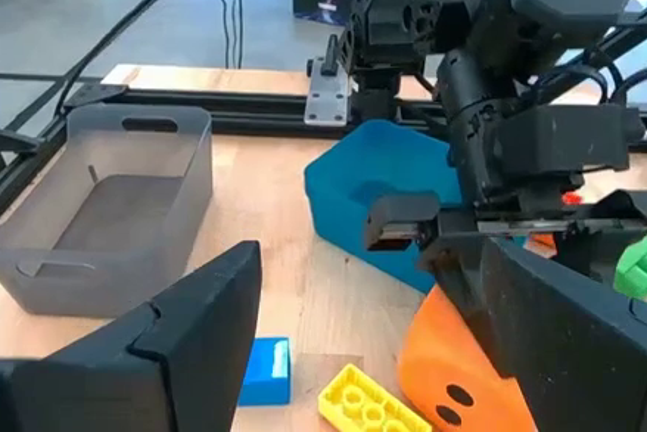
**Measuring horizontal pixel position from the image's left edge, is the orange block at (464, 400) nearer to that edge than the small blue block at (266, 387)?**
no

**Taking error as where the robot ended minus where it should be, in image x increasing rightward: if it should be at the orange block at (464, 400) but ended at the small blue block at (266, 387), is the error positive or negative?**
negative

